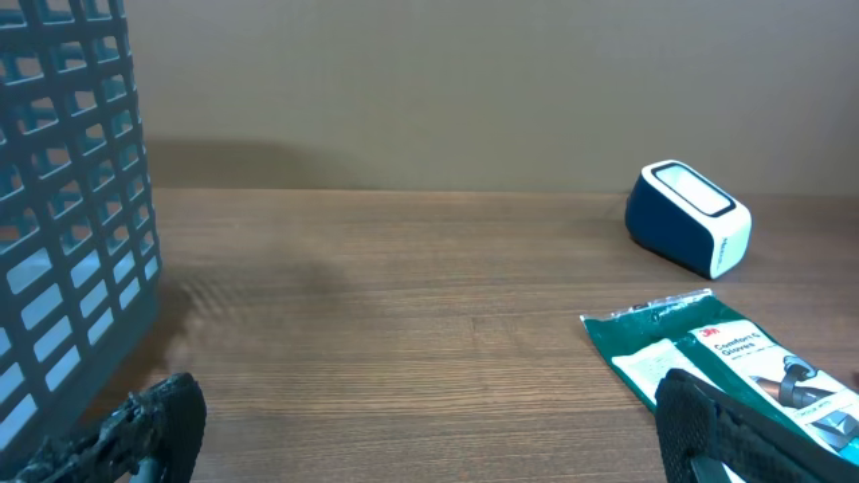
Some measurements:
[INFO] the basket at pixel (x=67, y=201) separation from fingertips: 10.4 inches
[INFO] fingers to the green packet at pixel (x=710, y=356) forward along the tool axis: 7.4 inches
[INFO] the green packet at pixel (x=710, y=356) left/right of gripper: right
[INFO] the scanner at pixel (x=687, y=219) L/R of the gripper: right
[INFO] gripper approach offset of the scanner at pixel (x=687, y=219): 13.5 inches
